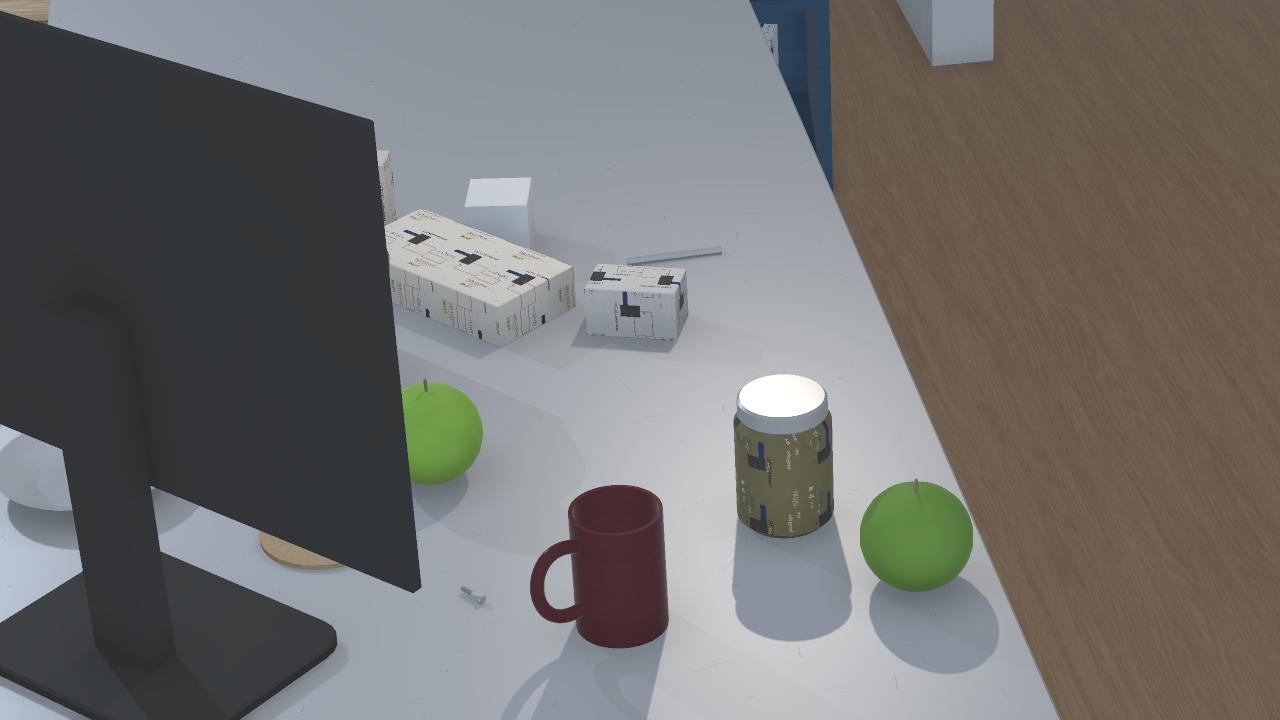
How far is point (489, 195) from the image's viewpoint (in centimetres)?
256.5

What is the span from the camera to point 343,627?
208.9 centimetres

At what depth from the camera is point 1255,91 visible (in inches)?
175.12

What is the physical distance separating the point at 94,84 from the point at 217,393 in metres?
0.21

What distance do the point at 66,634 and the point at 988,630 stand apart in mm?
648

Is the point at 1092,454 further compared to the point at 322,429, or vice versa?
the point at 1092,454

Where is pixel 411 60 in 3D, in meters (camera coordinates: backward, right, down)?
(-2.972, -0.231, -0.302)

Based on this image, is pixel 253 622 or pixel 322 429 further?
pixel 253 622

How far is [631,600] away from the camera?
203.1 centimetres

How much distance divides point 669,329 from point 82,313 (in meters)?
0.64

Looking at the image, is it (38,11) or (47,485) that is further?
(38,11)

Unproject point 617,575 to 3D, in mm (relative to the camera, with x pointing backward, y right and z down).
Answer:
(-2020, -15, 148)

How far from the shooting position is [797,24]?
443.6 centimetres

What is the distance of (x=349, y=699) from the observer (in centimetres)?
201.2

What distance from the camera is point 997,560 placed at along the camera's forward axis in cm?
336.5

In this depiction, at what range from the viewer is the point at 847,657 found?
2.03 meters

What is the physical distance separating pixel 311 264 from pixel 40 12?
10.804 ft

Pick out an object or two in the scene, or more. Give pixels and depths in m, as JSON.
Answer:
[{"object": "jar", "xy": [783, 456], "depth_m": 2.121}, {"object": "mug", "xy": [611, 568], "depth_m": 2.017}]
